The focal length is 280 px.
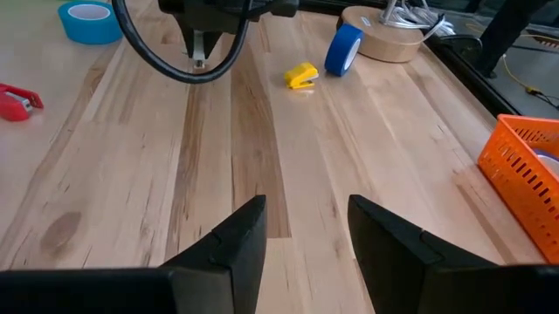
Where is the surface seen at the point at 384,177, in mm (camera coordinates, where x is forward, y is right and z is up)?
(274, 95, -19)

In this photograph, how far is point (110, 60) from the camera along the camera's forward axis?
31.5 centimetres

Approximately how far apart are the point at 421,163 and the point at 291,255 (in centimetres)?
17.9

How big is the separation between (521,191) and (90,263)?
0.353 meters

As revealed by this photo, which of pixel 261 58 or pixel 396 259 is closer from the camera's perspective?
pixel 396 259

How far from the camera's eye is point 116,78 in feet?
0.972

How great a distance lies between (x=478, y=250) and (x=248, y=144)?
219 millimetres

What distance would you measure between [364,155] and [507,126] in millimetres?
143

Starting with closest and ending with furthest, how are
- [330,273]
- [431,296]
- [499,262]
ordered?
[431,296]
[330,273]
[499,262]

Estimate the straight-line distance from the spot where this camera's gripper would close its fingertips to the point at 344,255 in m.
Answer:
0.119

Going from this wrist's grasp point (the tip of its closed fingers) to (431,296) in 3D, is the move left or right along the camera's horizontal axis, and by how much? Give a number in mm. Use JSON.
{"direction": "right", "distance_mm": 19}

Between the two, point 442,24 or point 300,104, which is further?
point 442,24

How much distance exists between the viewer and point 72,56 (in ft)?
1.005

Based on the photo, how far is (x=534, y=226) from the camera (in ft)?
0.819

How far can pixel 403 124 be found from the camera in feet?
1.120

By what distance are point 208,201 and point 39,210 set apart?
110mm

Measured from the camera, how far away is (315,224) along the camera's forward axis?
0.733 feet

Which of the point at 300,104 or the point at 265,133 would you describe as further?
the point at 300,104

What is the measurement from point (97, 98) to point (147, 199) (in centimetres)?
13.3

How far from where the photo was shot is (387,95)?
0.378 metres

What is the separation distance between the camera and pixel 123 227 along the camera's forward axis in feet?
0.632

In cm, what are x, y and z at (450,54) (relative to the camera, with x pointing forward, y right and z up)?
(47.8, 27.9, 17.5)

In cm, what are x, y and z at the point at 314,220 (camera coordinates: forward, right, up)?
(22.6, 2.2, -5.0)

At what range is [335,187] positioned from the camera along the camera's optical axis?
253 mm

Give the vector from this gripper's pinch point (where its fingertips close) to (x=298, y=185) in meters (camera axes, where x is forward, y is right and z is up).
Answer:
(0.138, 0.000, -0.006)

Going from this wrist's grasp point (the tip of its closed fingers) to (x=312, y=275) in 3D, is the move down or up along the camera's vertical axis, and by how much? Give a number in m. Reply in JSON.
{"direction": "down", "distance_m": 0.063}

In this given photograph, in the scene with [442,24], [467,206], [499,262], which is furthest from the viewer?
[442,24]
